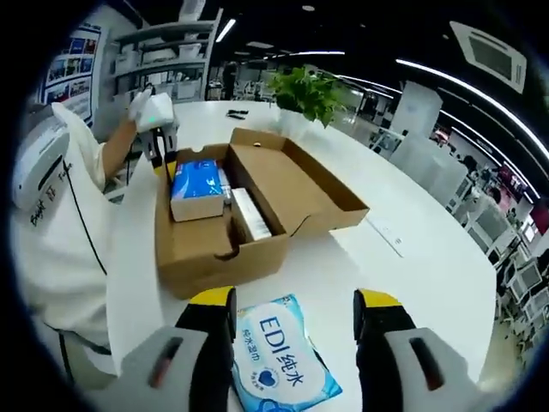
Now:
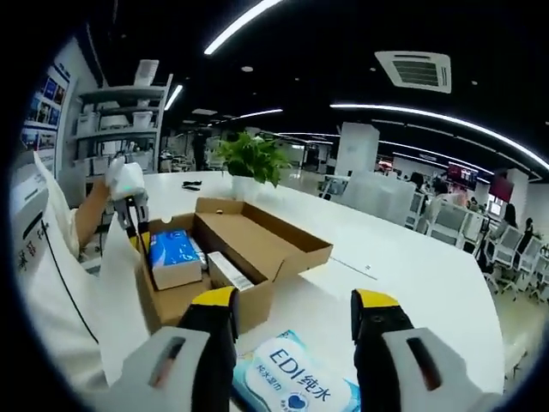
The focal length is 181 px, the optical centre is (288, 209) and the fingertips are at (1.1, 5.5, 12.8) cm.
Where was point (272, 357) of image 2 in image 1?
[262, 324]
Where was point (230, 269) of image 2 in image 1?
[251, 211]
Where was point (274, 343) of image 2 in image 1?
[269, 308]
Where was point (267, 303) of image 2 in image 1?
[280, 256]
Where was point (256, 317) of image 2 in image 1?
[267, 266]
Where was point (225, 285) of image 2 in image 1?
[242, 227]
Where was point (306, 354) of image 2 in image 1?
[298, 330]
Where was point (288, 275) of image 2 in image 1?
[311, 230]
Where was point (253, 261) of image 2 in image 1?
[276, 209]
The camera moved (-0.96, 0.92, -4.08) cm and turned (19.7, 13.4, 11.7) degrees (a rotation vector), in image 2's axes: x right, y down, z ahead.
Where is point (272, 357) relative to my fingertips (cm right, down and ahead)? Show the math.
Match in image 1: (262, 324)
Lens distortion: too large to triangulate
Depth ≈ 13.6 cm
Right of the camera ≈ -1.7 cm
Down from the camera ≈ 14.9 cm
From the fingertips = (right, down, depth) - fingertips = (-1.7, 14.9, 13.6) - (1.1, 5.5, 12.8) = (-2.8, 9.4, 0.8) cm
Between the fingers? no
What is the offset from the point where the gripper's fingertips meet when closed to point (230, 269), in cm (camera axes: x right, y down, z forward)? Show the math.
Match in image 1: (251, 211)
Lens distortion: too large to triangulate
Depth ≈ 27.0 cm
Right of the camera ≈ -9.4 cm
Down from the camera ≈ 9.7 cm
From the fingertips = (right, down, depth) - fingertips = (-9.4, 9.7, 27.0) - (1.1, 5.5, 12.8) = (-10.5, 4.2, 14.2) cm
Between the fingers? no
